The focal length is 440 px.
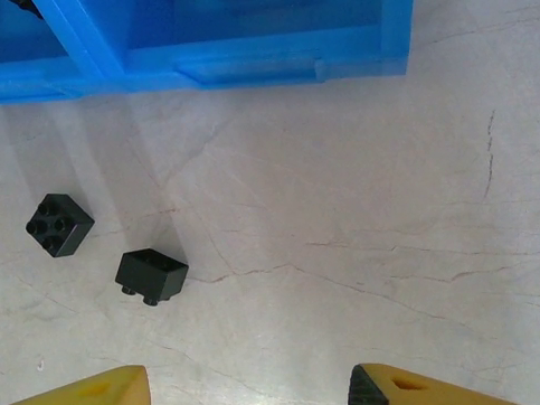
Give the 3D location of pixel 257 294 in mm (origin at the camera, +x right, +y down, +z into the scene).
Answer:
(-8, 57, 270)

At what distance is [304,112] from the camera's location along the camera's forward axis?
0.864 ft

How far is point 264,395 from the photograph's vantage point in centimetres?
26.8

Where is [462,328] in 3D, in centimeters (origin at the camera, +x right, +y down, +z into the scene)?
(10.4, 6.9, 24.1)

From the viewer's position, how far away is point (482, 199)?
0.24 meters

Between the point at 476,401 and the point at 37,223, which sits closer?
the point at 476,401

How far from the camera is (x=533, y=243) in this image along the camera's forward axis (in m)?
0.23

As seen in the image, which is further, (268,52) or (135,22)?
(135,22)

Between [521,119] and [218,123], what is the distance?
167 mm

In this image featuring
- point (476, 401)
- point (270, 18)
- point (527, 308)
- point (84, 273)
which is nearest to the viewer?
point (476, 401)

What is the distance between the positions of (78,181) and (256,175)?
13.0 cm

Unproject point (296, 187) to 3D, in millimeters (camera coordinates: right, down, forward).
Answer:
(16, -9, 264)

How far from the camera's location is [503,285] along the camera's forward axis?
0.777 feet

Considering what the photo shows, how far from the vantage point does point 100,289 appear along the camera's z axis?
11.71 inches

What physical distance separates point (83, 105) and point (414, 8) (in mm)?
218

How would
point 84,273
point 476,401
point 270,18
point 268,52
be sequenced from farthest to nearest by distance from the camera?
point 84,273, point 270,18, point 268,52, point 476,401

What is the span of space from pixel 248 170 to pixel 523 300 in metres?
0.17

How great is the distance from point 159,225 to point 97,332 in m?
0.09

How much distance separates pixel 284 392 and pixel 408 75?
0.651 ft

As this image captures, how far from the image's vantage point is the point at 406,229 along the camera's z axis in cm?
24.9

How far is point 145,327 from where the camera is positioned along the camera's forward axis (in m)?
0.29

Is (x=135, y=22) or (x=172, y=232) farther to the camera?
(x=172, y=232)

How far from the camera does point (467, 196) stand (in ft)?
0.79
